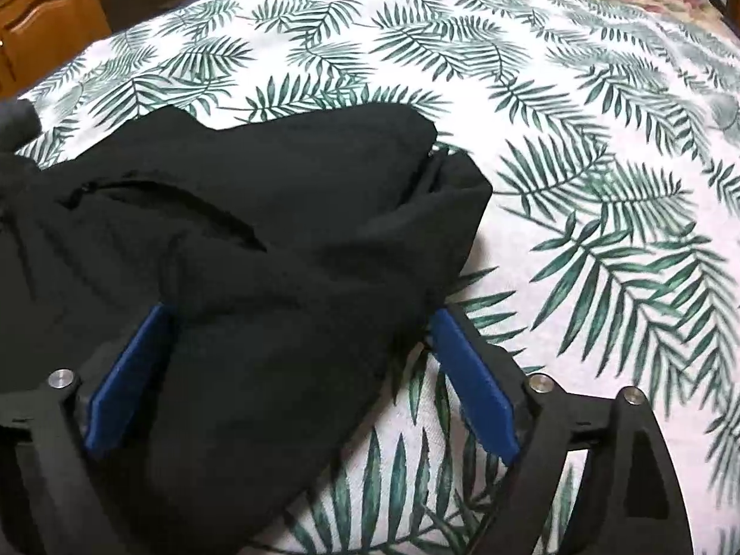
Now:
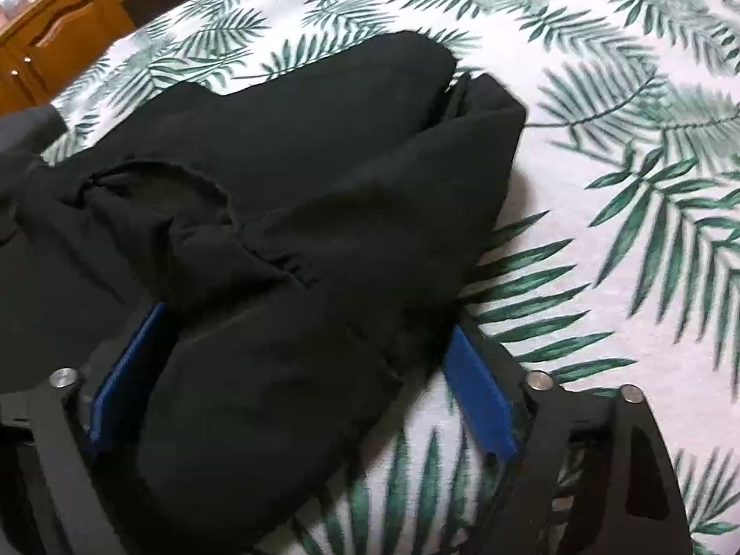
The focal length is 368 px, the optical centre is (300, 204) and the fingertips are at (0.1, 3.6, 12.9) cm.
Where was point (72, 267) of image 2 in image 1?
[63, 267]
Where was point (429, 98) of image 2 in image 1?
[412, 164]
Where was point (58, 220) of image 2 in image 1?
[49, 222]
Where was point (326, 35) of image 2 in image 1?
[309, 78]
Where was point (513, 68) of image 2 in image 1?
[479, 136]
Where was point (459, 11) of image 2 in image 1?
[436, 72]
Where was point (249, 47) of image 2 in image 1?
[234, 77]
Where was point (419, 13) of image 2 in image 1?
[398, 68]
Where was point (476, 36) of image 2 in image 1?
[448, 100]
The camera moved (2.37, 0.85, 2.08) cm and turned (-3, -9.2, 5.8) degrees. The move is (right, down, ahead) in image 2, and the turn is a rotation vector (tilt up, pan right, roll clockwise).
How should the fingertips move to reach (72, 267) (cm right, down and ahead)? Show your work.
Match in image 1: (63, 267)
Lens distortion: significant, but it mostly cancels in the depth
Corrected for the turn = (63, 267) rotated by (3, 9.2, -5.8) degrees = (147, 262)
Shift in x = 147 - 72 = 75 px
Pixels from centre = 147 - 300 = -153 px
Depth = (focal length · move right - pixels from centre · move ahead) / shift = (368 · 2.37 - (-153) · 2.08) / 75 = (872.16 - (-318.24)) / 75 = 1190.4 / 75 = 15.9 cm
Right of the camera ≈ -11.6 cm
Down from the camera ≈ 3.2 cm
From the fingertips = (right, down, depth) - fingertips = (-11.6, 3.2, 15.9) - (0.1, 3.6, 12.9) = (-11.7, -0.4, 3.0) cm
Between the fingers? no
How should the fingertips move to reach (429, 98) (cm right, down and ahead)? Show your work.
Match in image 1: (412, 164)
Lens distortion: too large to triangulate
Depth ≈ 13.9 cm
Right of the camera ≈ 5.2 cm
Down from the camera ≈ -4.3 cm
From the fingertips = (right, down, depth) - fingertips = (5.2, -4.3, 13.9) - (0.1, 3.6, 12.9) = (5.1, -7.9, 1.0) cm
Between the fingers? no
